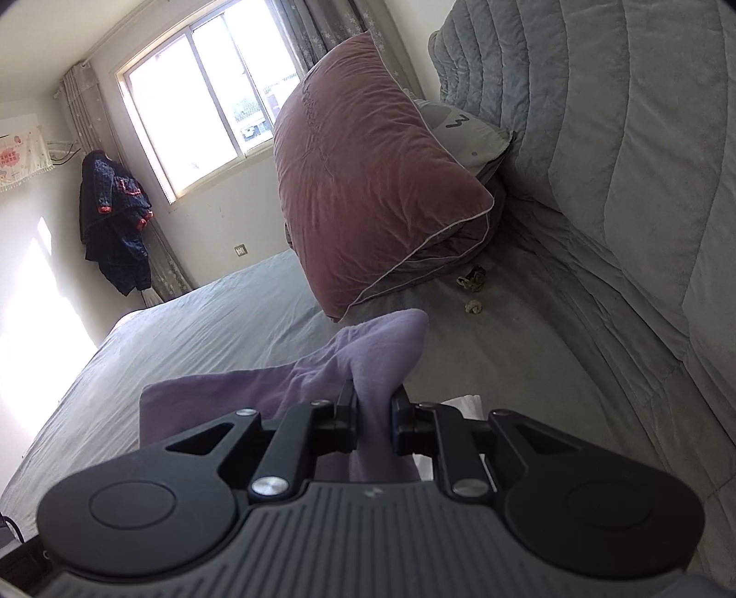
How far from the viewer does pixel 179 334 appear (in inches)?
44.31

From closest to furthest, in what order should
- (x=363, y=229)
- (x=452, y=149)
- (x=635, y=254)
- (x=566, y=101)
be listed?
(x=635, y=254)
(x=566, y=101)
(x=363, y=229)
(x=452, y=149)

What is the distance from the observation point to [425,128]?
509 millimetres

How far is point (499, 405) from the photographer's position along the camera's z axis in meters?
0.412

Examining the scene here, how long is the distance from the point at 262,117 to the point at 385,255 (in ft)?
7.283

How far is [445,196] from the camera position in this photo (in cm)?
45.0

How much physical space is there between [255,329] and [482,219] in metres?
0.651

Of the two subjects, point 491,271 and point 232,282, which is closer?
point 491,271

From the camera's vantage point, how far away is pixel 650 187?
9.10 inches

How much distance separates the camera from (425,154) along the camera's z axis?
0.463 meters

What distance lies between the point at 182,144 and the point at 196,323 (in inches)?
73.65

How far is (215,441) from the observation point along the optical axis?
0.073 meters

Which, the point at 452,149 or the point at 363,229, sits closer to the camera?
the point at 363,229

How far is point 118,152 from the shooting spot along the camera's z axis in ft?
6.610

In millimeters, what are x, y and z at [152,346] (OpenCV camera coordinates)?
(-861, 161, 1145)

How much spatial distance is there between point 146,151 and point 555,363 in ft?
9.588

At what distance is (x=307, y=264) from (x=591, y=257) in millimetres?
497

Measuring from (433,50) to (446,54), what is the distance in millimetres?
143

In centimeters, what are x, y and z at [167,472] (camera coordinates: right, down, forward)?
(-4.1, 3.3, 5.4)

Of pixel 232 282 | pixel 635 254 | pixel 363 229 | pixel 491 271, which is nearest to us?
pixel 635 254

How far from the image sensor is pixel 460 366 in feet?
1.665

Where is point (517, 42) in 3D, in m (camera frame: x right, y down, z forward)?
(0.267, -0.482, 0.446)

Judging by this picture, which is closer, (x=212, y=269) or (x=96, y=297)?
(x=96, y=297)
